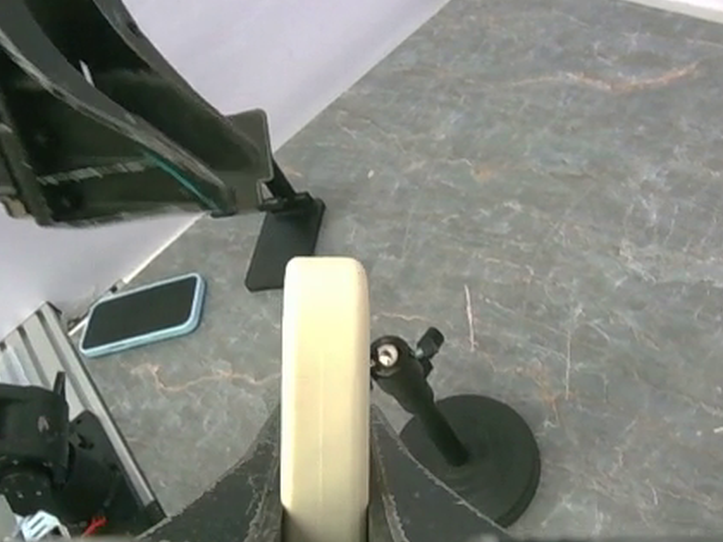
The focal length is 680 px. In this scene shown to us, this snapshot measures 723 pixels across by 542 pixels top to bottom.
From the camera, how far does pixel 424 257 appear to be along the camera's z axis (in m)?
0.642

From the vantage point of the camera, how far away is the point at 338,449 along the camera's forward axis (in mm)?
89

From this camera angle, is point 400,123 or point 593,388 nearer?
point 593,388

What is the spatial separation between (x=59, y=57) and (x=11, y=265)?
61.0 cm

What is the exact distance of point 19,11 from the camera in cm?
25.4

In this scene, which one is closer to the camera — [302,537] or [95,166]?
[302,537]

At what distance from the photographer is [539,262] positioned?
1.934 ft

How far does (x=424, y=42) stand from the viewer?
2.814ft

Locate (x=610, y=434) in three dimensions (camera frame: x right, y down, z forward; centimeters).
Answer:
(17.7, 11.7, 47.6)

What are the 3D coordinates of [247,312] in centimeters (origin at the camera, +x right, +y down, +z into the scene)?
(-11.8, 4.3, 68.9)

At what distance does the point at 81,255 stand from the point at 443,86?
1.590 feet

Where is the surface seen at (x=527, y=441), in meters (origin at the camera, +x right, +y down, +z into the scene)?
(0.120, 0.124, 0.483)

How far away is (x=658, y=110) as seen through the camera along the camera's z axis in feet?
2.111

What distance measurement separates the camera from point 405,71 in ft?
2.739

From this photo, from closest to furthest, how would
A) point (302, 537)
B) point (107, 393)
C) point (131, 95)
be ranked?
point (302, 537), point (131, 95), point (107, 393)

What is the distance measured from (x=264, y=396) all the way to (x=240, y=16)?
0.465 metres

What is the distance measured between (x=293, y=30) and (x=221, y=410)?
19.54 inches

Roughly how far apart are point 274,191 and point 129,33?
16.28 inches

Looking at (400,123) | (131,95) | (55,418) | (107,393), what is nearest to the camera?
(131,95)

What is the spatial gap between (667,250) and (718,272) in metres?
0.043

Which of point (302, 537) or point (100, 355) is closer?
point (302, 537)

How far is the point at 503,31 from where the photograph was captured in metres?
0.807

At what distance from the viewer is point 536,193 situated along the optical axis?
638 mm
